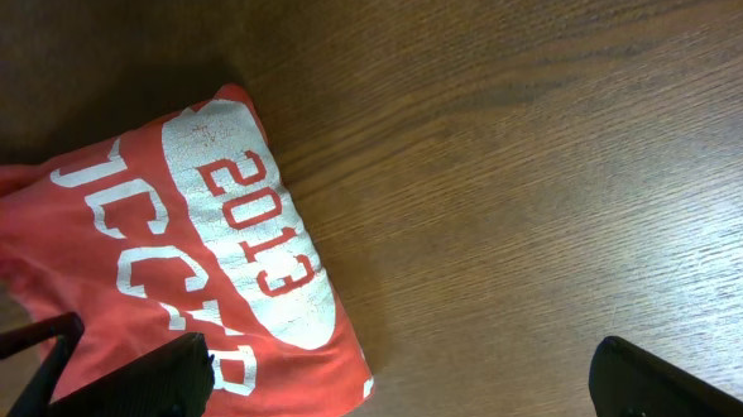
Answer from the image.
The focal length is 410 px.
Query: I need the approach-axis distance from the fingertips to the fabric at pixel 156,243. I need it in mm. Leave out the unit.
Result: 107
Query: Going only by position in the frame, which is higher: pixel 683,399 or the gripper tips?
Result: the gripper tips
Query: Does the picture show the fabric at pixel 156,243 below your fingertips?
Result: no
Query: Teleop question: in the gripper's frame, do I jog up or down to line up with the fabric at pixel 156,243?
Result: down
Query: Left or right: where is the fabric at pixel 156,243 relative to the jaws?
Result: left
